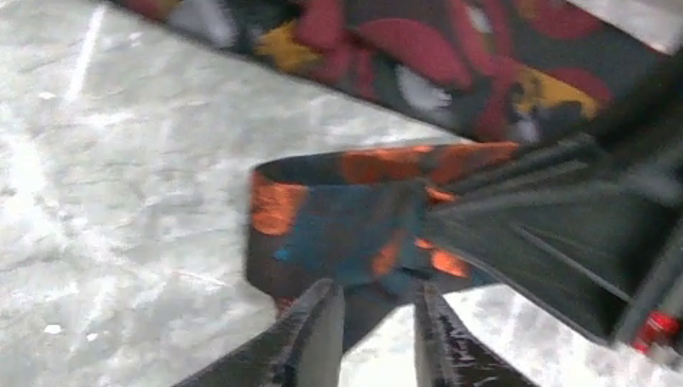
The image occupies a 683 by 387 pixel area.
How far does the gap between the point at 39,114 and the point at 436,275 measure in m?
0.14

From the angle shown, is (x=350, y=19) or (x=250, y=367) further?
(x=350, y=19)

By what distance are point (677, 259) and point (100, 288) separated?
0.564 feet

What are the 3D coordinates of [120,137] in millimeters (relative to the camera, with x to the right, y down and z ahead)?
(-65, -16, 192)

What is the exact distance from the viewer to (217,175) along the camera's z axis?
0.677 feet

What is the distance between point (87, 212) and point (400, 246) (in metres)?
0.10

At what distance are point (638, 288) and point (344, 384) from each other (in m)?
0.12

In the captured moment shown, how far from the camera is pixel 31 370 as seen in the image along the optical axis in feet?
0.62

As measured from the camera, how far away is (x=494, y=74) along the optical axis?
0.24m

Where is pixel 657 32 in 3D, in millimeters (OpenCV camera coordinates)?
(155, -79, 294)

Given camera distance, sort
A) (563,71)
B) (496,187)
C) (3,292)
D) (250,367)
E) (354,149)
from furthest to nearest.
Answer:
(563,71) > (354,149) > (496,187) > (3,292) > (250,367)

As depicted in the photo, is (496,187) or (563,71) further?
(563,71)

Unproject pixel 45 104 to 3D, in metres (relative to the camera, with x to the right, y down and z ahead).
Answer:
(-0.081, -0.024, 0.182)

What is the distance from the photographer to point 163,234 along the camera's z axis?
0.20m

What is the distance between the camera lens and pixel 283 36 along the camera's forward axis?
0.654 feet

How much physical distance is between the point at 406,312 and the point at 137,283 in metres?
0.10

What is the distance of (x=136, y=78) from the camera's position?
0.626 ft

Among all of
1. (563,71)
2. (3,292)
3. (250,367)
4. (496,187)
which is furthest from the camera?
(563,71)

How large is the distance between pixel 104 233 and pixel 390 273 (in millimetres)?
94

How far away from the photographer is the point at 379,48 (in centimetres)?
21.6

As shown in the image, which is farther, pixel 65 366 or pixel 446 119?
pixel 446 119

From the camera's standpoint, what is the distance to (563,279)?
206 millimetres

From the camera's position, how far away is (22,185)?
0.597 feet
